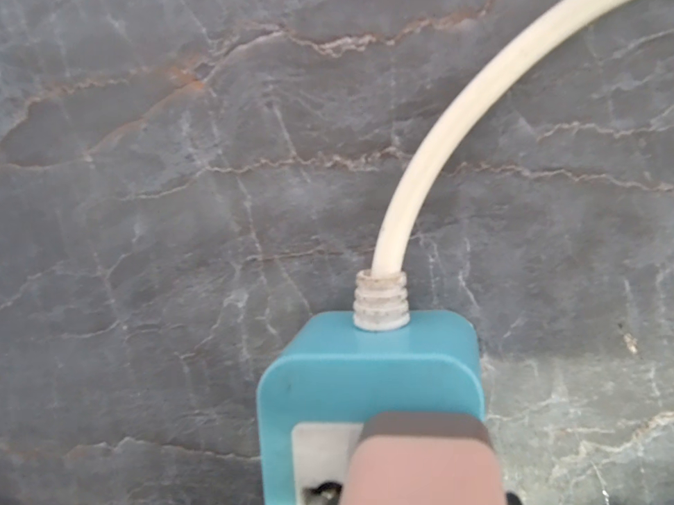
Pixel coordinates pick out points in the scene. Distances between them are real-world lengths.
Any idea how far the spot at x=282, y=435 is from the spot at x=7, y=468? Roughly is fine.
around 11 cm
Any idea how far the spot at x=58, y=175 is from the spot at x=297, y=440? Roughly is fine.
around 10 cm
Any idea how far the spot at x=35, y=76 is from the spot at x=495, y=245? Roughly is fine.
around 13 cm
How far does the camera sit from the spot at x=7, y=468? Roughly is fine.
around 16 cm
How far is the spot at x=35, y=76 from where the picture was taken? Roughly is fine.
around 14 cm
Need depth of the spot at x=58, y=175 from the camera. Roughly is fine.
around 14 cm
